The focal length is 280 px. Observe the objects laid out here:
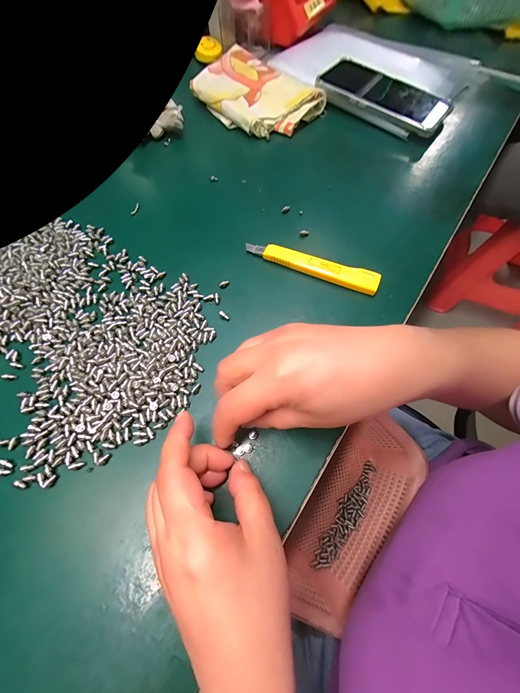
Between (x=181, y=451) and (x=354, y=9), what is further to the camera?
(x=354, y=9)

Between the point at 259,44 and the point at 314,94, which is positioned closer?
the point at 314,94

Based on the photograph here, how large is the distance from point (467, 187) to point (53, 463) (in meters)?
0.49

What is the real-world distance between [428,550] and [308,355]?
167mm

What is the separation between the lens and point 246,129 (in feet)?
1.19

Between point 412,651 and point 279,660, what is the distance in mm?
89

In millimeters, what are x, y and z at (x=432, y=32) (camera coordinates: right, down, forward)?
(319, -580, 519)

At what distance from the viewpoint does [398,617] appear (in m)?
0.18

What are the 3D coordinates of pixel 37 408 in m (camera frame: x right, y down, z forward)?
(-0.181, 0.050, 0.228)

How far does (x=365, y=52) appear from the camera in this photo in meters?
0.41

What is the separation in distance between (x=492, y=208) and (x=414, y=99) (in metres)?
0.47

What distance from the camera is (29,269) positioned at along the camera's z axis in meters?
0.28

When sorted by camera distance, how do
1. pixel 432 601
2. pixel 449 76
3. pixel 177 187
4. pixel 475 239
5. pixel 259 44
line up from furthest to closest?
1. pixel 475 239
2. pixel 259 44
3. pixel 449 76
4. pixel 177 187
5. pixel 432 601

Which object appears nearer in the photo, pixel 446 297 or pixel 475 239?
pixel 446 297

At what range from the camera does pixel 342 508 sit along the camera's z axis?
37.2 cm

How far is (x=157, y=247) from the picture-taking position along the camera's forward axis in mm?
296

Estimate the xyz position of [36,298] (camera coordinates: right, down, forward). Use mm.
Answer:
(-213, -46, 268)

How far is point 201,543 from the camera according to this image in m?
0.14

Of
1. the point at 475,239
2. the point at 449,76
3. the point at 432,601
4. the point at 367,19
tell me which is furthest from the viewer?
the point at 475,239

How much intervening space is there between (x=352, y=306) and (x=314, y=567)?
0.33m

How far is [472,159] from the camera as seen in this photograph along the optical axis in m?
0.34

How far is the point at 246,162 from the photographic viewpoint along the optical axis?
1.168ft

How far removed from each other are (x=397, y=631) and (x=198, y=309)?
27.0 centimetres
